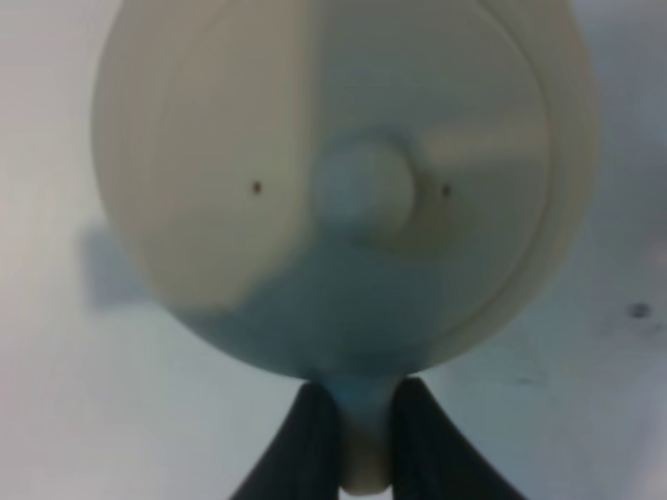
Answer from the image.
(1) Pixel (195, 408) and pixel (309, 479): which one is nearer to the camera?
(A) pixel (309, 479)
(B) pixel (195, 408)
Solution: (A)
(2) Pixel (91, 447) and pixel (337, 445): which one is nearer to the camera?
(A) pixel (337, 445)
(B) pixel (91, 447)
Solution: (A)
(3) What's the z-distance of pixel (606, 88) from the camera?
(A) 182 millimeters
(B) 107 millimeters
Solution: (A)
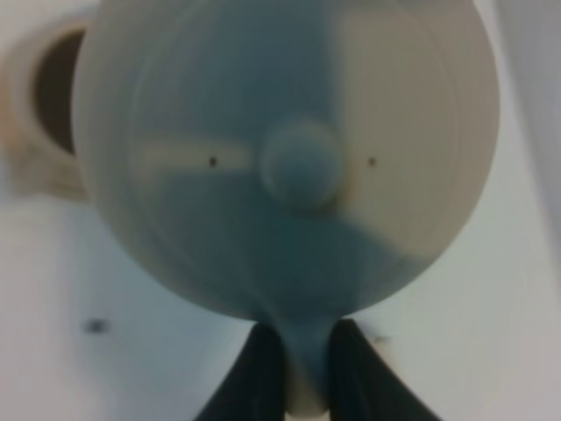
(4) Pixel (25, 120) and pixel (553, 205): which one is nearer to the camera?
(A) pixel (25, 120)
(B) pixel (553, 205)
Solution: (A)
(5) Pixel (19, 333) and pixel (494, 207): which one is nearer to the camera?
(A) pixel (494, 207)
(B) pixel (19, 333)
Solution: (B)
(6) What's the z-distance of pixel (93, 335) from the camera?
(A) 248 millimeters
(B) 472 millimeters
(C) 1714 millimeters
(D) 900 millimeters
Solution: (A)
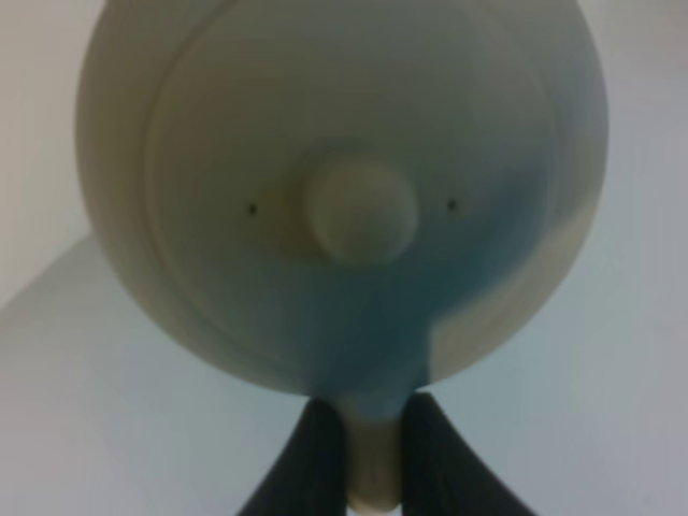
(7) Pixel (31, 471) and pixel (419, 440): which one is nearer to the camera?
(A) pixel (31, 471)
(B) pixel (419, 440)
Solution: (B)
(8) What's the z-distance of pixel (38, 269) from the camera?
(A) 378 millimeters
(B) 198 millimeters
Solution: (A)
